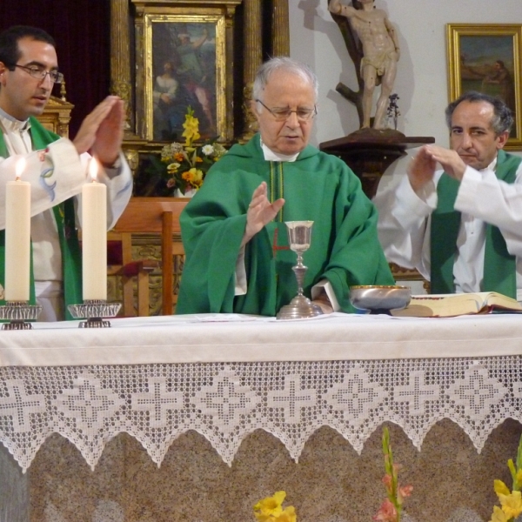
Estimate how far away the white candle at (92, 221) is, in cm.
409.4
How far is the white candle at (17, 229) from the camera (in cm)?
407.8
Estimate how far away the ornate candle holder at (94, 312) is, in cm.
412.5
